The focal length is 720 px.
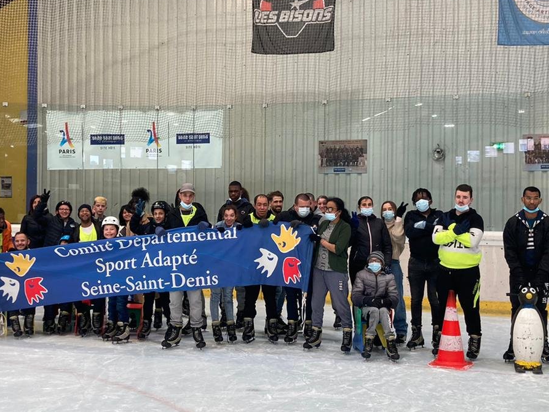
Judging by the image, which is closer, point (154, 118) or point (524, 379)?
point (524, 379)

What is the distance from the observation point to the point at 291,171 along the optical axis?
1135 centimetres

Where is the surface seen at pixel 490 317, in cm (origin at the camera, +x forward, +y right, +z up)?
(917, 271, -141)

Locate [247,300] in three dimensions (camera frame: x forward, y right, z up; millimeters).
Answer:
(7381, -278, -965)

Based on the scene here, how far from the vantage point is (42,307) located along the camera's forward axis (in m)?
8.81

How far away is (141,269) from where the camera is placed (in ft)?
23.2

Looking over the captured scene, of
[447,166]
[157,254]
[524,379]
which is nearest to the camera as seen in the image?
[524,379]

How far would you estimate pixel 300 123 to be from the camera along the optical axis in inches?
450

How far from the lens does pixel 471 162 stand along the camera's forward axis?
10.7 metres

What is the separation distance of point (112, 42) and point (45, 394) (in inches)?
347

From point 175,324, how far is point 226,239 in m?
0.96

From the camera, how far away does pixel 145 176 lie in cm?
1189

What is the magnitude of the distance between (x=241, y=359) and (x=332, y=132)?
18.7 ft

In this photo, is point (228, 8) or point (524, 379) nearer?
point (524, 379)

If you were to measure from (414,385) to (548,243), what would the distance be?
5.65 feet

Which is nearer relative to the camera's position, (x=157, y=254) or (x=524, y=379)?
(x=524, y=379)

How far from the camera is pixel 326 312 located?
933 cm

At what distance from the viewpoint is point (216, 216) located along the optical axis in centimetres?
1170

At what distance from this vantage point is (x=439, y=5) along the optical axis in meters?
11.3

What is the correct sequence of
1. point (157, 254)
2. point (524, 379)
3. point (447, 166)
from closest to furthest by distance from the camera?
point (524, 379), point (157, 254), point (447, 166)

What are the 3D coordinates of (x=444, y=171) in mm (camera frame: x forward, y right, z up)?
(10816, 2514, 514)

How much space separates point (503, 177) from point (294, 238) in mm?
4837

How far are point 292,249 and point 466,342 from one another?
6.64ft
